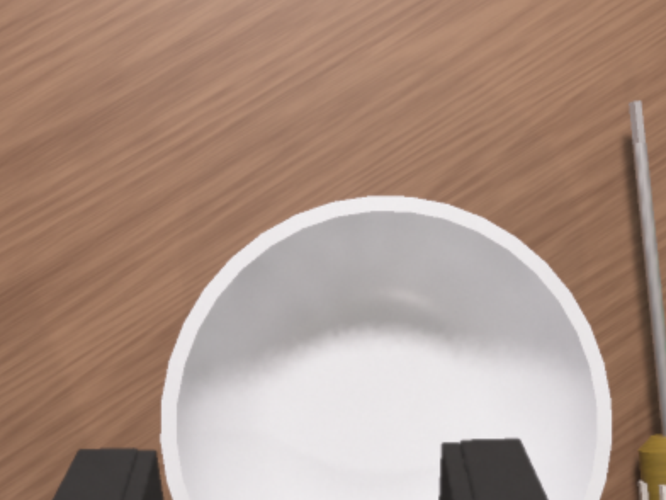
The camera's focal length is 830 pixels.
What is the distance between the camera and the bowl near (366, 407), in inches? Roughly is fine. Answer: approx. 7in
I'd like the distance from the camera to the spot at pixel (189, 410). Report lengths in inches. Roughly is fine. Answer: approx. 7in
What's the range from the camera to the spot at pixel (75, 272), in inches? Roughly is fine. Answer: approx. 8in
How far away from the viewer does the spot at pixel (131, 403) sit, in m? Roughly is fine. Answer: approx. 0.19m
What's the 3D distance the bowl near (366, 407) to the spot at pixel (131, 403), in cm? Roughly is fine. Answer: approx. 5cm
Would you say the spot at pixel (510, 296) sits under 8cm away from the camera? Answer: no
